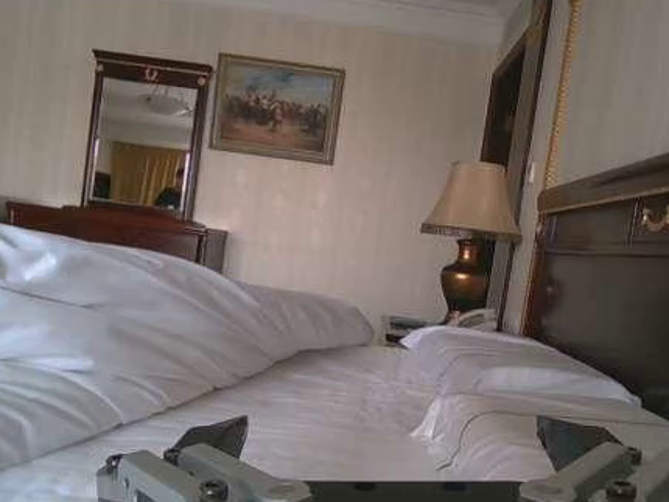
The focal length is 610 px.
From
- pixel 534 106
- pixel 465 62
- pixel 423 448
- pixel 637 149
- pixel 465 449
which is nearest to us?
pixel 465 449

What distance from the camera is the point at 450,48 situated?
3.83 meters

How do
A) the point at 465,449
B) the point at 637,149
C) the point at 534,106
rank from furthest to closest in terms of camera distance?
the point at 534,106, the point at 637,149, the point at 465,449

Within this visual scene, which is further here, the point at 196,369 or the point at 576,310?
the point at 576,310

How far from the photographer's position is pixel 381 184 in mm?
3862

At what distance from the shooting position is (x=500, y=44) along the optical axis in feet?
12.49

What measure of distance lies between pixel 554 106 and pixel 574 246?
809 mm

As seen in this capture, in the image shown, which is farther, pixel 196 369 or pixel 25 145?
pixel 25 145

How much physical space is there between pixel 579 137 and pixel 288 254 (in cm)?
220.1

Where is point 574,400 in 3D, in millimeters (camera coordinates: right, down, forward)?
(419, 260, 1026)

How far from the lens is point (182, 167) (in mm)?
3885

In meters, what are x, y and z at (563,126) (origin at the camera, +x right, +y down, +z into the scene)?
(0.840, -0.454, 2.217)

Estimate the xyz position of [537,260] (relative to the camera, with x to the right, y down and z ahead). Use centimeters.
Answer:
(70.5, 3.4, 208.4)

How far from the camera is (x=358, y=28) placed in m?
3.86

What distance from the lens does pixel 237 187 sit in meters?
3.90

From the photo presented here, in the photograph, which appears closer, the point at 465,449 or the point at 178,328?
the point at 465,449

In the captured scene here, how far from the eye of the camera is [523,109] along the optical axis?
2.78 meters

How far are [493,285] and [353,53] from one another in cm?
186.9

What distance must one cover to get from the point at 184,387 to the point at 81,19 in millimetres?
3591

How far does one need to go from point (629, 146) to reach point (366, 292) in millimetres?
2398

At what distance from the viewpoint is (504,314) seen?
2656 mm

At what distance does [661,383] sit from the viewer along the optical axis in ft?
3.87

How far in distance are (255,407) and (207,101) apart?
309.8 cm
